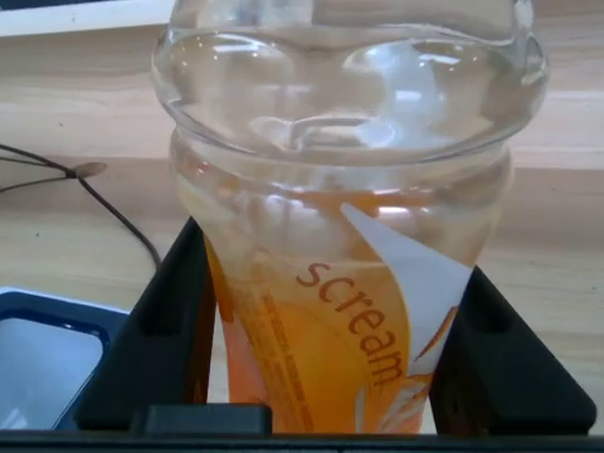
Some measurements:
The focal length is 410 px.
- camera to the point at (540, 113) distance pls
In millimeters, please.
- 375 mm
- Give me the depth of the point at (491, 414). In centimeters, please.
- 6.8 cm
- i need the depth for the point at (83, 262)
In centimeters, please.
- 32.3 cm
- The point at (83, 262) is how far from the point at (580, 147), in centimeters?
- 44.3 cm
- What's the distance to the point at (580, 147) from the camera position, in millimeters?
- 385 mm
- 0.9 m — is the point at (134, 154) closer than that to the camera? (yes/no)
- yes
